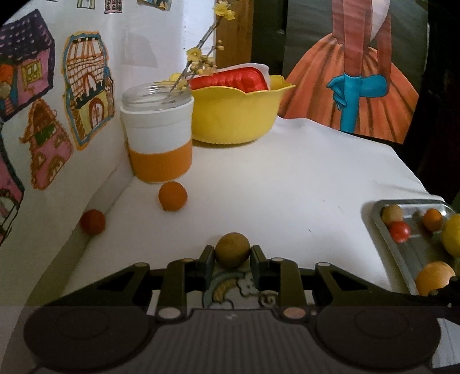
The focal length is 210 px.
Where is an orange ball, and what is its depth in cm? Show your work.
Pixel: (172, 196)
Edges: (167, 182), (178, 210)
Size in pixels = √((178 - 167)² + (210 - 182)²) = 30 px
Physical size ≈ 3.0 cm
Distance from the camera = focal length × physical size / size in pixels = 210 × 3.0 / 30 = 21.0 cm
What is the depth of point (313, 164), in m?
0.300
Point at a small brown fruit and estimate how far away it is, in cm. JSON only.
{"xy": [232, 249], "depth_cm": 15.0}
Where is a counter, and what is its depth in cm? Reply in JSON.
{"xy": [287, 178], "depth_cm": 26.8}
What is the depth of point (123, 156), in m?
0.232
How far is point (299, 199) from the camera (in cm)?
23.6
